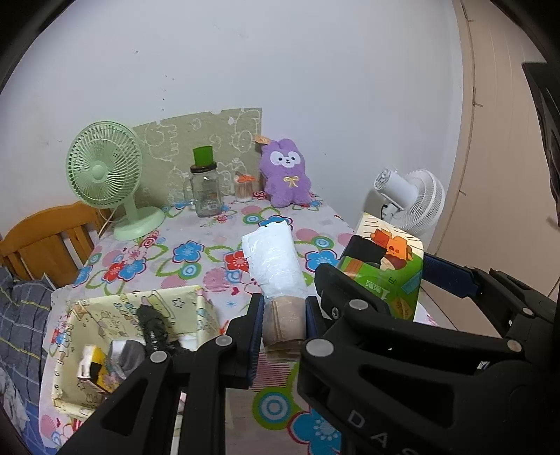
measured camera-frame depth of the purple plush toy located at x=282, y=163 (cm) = 58.2
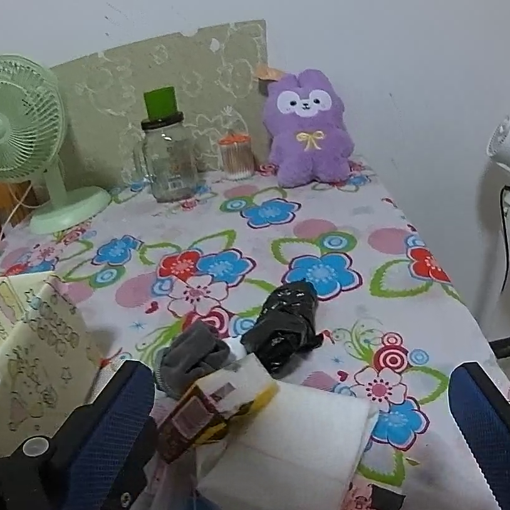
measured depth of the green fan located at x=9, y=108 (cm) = 41.7
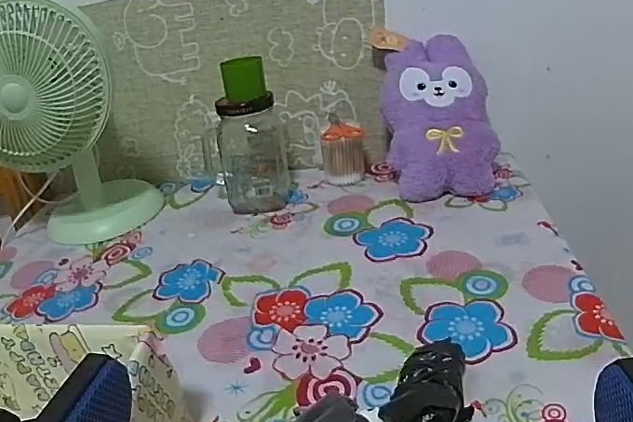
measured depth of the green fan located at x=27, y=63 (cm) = 53.5
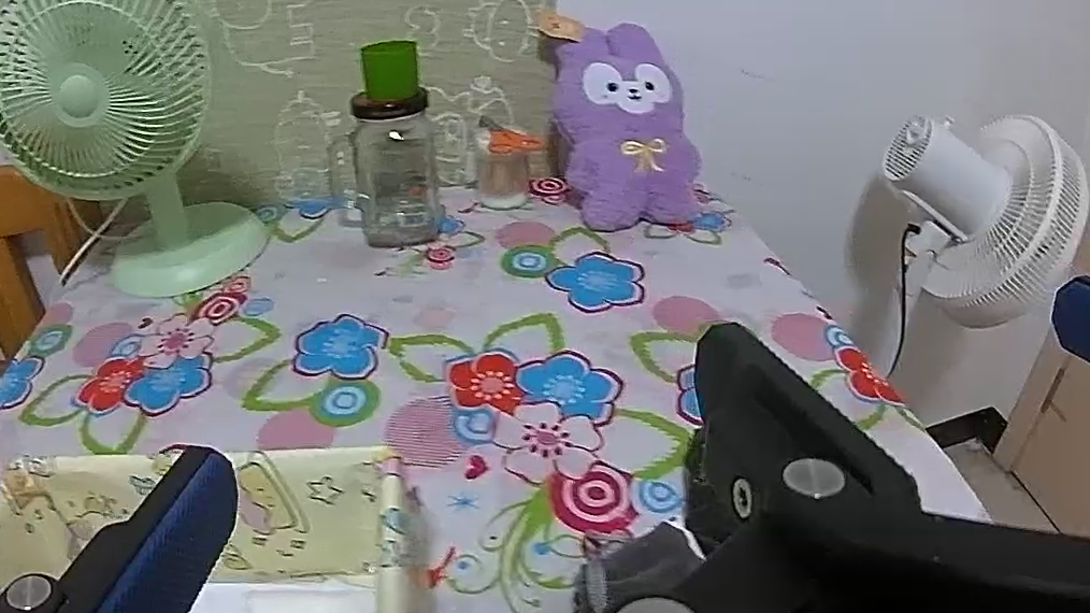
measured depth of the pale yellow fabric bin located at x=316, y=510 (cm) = 26.7
